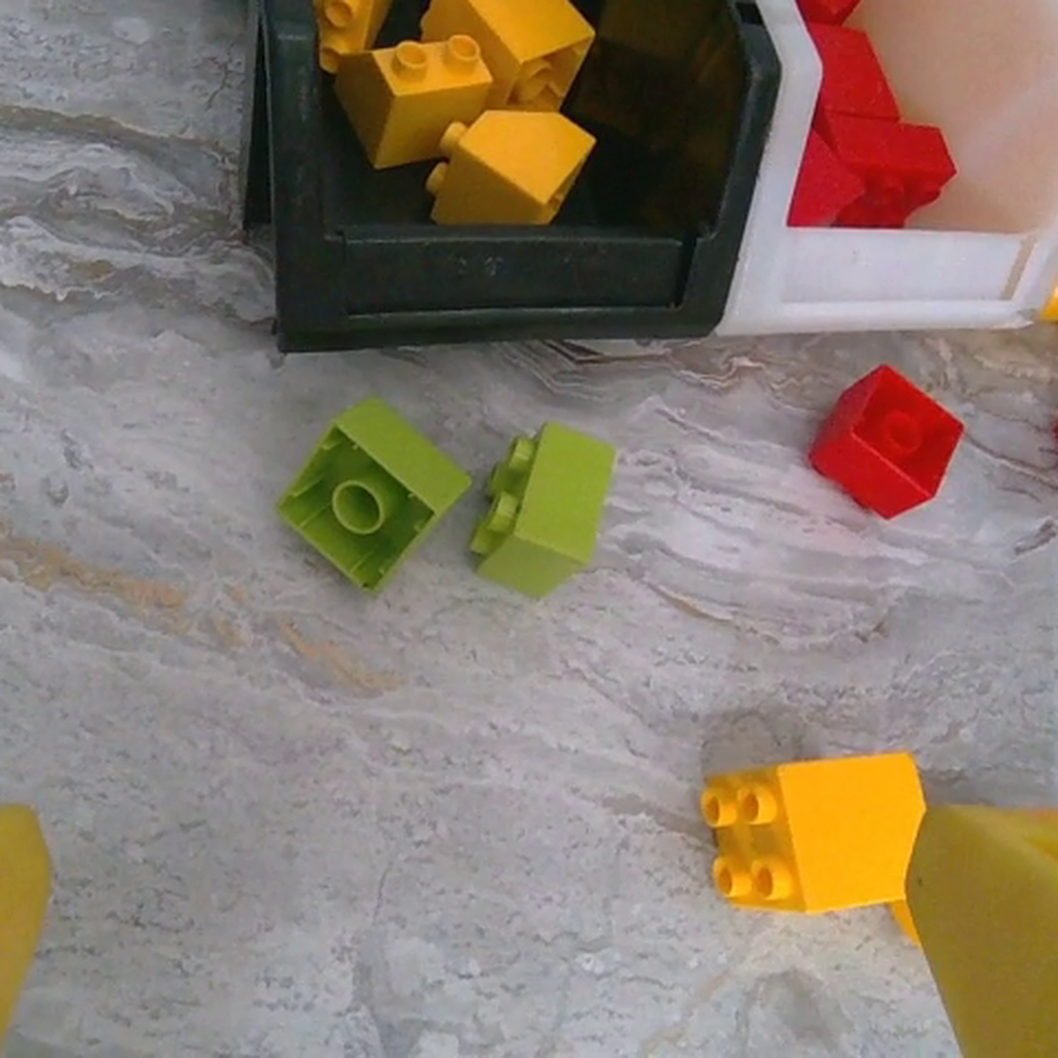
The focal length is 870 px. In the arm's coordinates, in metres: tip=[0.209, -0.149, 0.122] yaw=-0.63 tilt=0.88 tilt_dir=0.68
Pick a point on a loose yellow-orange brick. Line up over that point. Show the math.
Loose yellow-orange brick: pixel (818, 829)
Going straight down, the gripper lands at: (330, 873)
Offset right in the picture ≈ 0.104 m
Offset up in the picture ≈ 0.009 m
Picture right, in the arm's axes = (cos(yaw), sin(yaw)) = (cos(-0.63), sin(-0.63)) = (0.808, -0.589)
Picture up, in the arm's axes = (-sin(yaw), cos(yaw)) = (0.589, 0.808)
Move = offset right · picture right + offset up · picture up = 0.104 · (0.808, -0.589) + 0.009 · (0.589, 0.808) = (0.089, -0.054) m
Goal = tip + move = (0.209, -0.149) + (0.089, -0.054) = (0.298, -0.203) m
Distance to move = √(0.089² + (-0.054)²) = 0.104 m
Lined up before the move (within 0.02 m)? 0.104 ≥ 0.02, so no
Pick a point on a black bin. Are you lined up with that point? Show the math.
Black bin: pixel (499, 265)
Going straight down, the gripper lands at: (330, 873)
Offset right in the picture ≈ 0.026 m
Offset up in the picture ≈ 0.136 m
Picture right, in the arm's axes = (cos(yaw), sin(yaw)) = (cos(-0.63), sin(-0.63)) = (0.808, -0.589)
Picture up, in the arm's axes = (-sin(yaw), cos(yaw)) = (0.589, 0.808)
Move = offset right · picture right + offset up · picture up = 0.026 · (0.808, -0.589) + 0.136 · (0.589, 0.808) = (0.101, 0.095) m
Goal = tip + move = (0.209, -0.149) + (0.101, 0.095) = (0.310, -0.054) m
Distance to move = √(0.101² + 0.095²) = 0.139 m
Lined up (within 0.02 m)? 0.139 ≥ 0.02, so no
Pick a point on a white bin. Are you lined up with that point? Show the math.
White bin: pixel (895, 265)
Going straight down, the gripper lands at: (330, 873)
Offset right in the picture ≈ 0.147 m
Offset up in the picture ≈ 0.164 m
Picture right, in the arm's axes = (cos(yaw), sin(yaw)) = (cos(-0.63), sin(-0.63)) = (0.808, -0.589)
Picture up, in the arm's axes = (-sin(yaw), cos(yaw)) = (0.589, 0.808)
Move = offset right · picture right + offset up · picture up = 0.147 · (0.808, -0.589) + 0.164 · (0.589, 0.808) = (0.215, 0.046) m
Goal = tip + move = (0.209, -0.149) + (0.215, 0.046) = (0.424, -0.103) m
Distance to move = √(0.215² + 0.046²) = 0.220 m
Lined up (within 0.02 m)? 0.220 ≥ 0.02, so no
